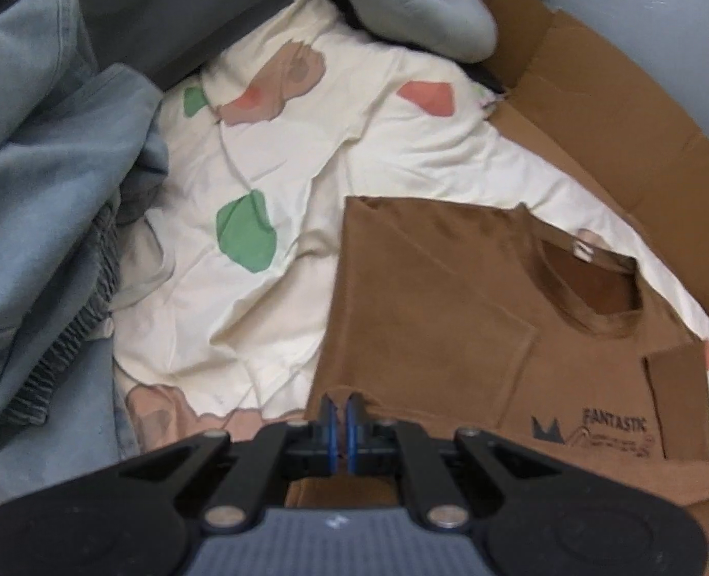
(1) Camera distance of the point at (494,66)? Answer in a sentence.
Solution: I'd say 55.1 centimetres.
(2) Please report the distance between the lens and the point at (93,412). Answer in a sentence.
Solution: The camera is 17.9 centimetres from the point at (93,412).
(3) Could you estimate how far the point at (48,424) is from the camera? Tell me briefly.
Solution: About 17.8 centimetres from the camera.
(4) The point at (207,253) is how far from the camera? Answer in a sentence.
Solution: The camera is 26.4 centimetres from the point at (207,253).
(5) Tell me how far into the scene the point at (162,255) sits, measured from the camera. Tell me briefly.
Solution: Looks like 25.1 centimetres.
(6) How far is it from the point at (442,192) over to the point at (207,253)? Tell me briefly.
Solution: Somewhere around 23.0 centimetres.
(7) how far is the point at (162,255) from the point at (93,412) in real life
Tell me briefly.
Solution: 12.3 centimetres
